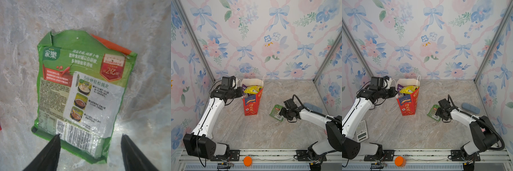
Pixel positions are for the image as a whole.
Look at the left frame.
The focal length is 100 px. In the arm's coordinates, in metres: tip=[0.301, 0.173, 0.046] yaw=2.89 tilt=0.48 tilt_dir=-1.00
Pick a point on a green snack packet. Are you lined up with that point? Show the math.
Green snack packet: pixel (79, 92)
Going straight down, the gripper lands at: (97, 126)
Error right in the picture ≈ -0.023 m
Error up in the picture ≈ 0.040 m
Picture right, in the arm's axes = (cos(yaw), sin(yaw)) = (cos(2.89), sin(2.89)) = (-0.969, 0.249)
Picture up, in the arm's axes = (-sin(yaw), cos(yaw)) = (-0.249, -0.969)
Move = error right · picture right + error up · picture up = -0.023 · (-0.969, 0.249) + 0.040 · (-0.249, -0.969) = (0.012, -0.044) m
Goal = tip + move = (0.301, 0.173) + (0.012, -0.044) = (0.313, 0.129) m
Distance to move = √(0.012² + (-0.044)²) = 0.046 m
Lined up (within 0.02 m)? 0.046 ≥ 0.02, so no
